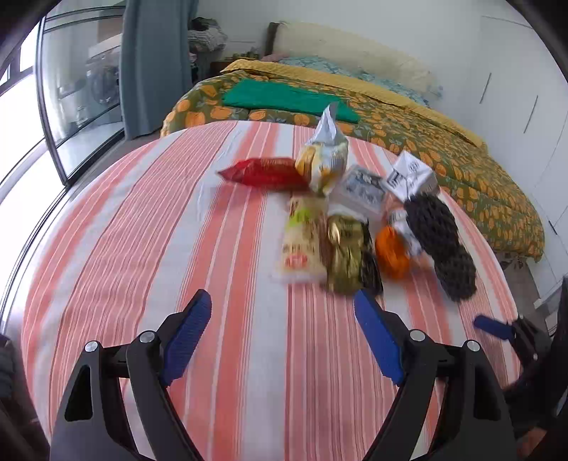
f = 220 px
> Which is further off, point (147, 116) or point (205, 248)?
In this photo, of point (147, 116) and point (205, 248), the more distant one is point (147, 116).
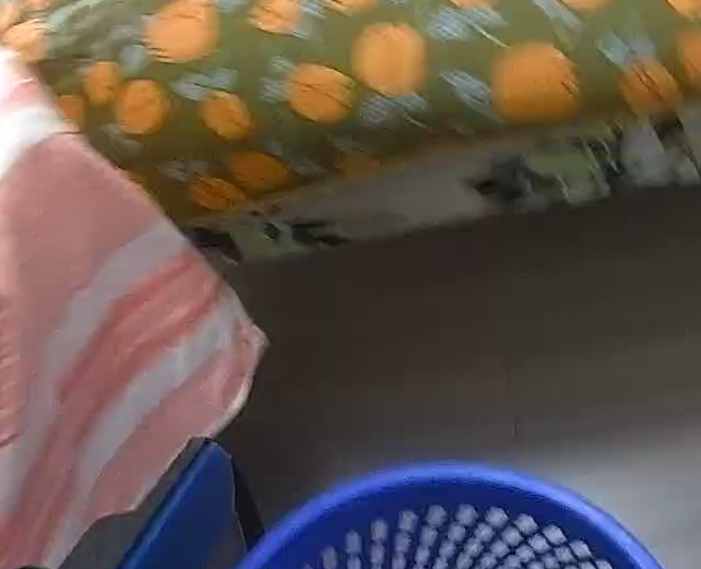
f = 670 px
> Which is further off, point (368, 534) or point (40, 399)?
In this photo, of point (368, 534) and point (40, 399), the more distant one is point (368, 534).
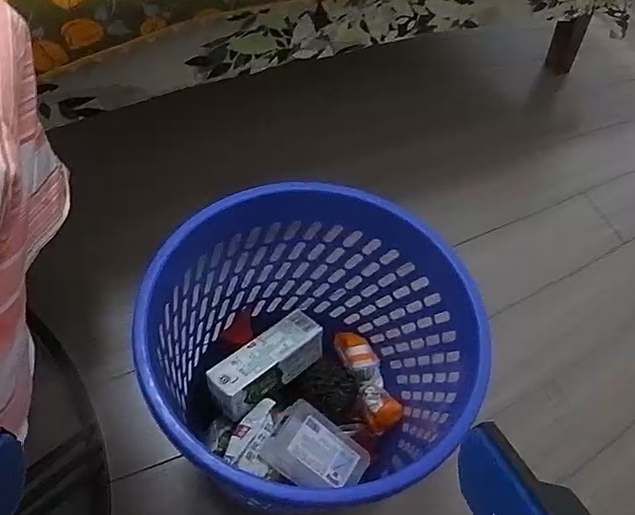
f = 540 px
> Which is further off, point (191, 128) or point (4, 224)?
In this photo, of point (191, 128) and point (4, 224), the more distant one is point (191, 128).
